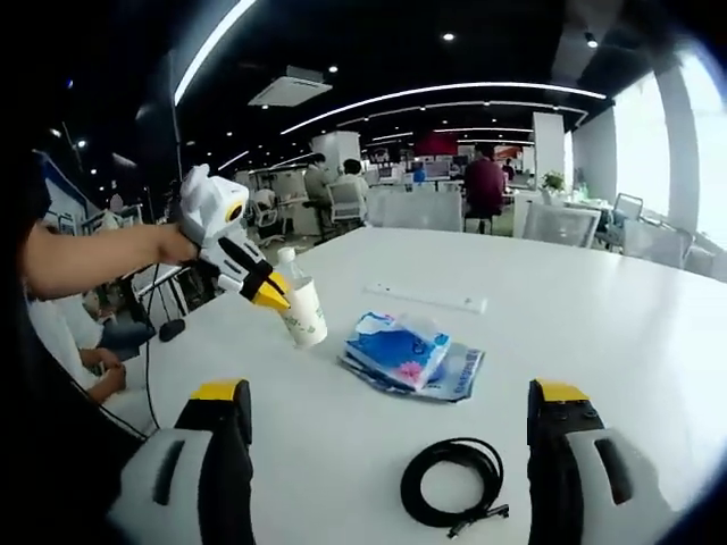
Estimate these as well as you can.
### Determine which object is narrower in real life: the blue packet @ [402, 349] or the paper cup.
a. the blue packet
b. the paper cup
b. the paper cup

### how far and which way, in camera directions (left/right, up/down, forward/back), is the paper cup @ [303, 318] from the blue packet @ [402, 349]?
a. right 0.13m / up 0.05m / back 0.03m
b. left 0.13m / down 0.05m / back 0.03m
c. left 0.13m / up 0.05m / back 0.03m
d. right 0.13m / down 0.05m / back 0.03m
c. left 0.13m / up 0.05m / back 0.03m

